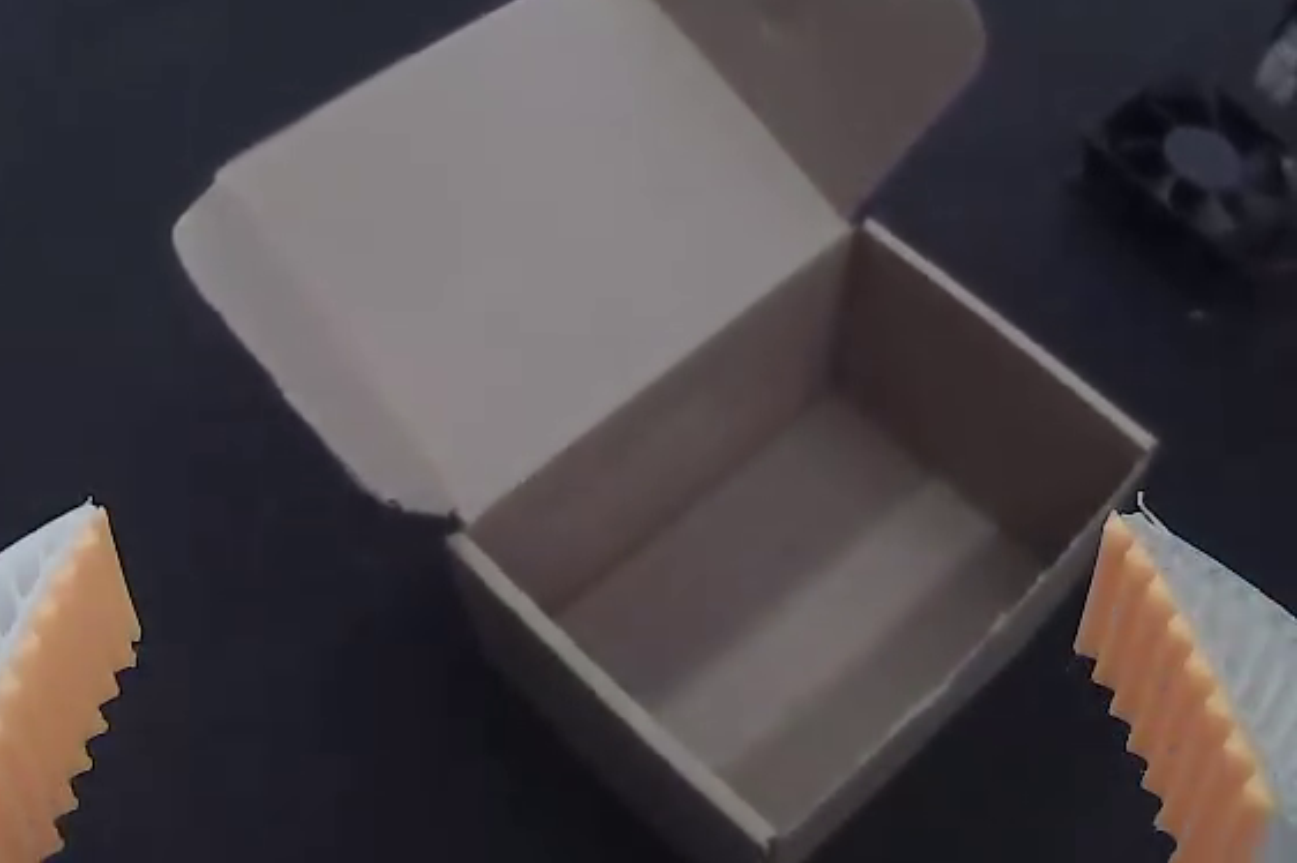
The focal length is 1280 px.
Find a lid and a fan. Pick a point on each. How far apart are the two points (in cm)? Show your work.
Lid: pixel (483, 248), depth ≈ 37.1 cm
Fan: pixel (1182, 151), depth ≈ 53.2 cm
Gap in the image plane ≈ 30.7 cm
Depth gap = 53.2 − 37.1 = 16.1 cm
Total distance = √(gap in the image plane² + depth gap²) = √(30.7² + 16.1²) = 34.7 cm
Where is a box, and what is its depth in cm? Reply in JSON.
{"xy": [771, 485], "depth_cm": 45.0}
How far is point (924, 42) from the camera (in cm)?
36.6
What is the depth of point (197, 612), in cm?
42.6
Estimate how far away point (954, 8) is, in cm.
35.6
